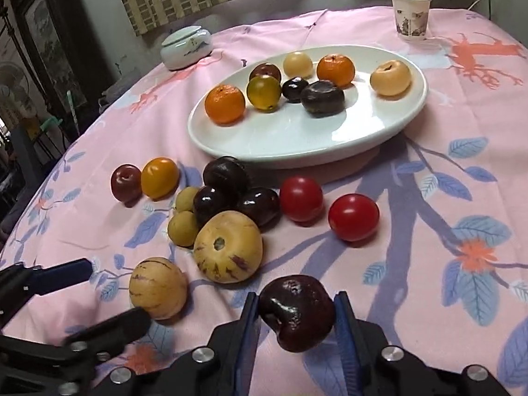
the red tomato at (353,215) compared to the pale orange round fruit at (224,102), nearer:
The red tomato
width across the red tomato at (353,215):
1.2 inches
